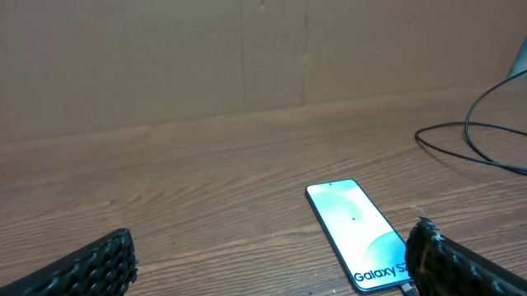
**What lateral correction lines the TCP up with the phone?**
right by 4.5 in

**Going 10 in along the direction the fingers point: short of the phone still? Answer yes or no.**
no

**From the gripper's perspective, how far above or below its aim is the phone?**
down by 5.8 in

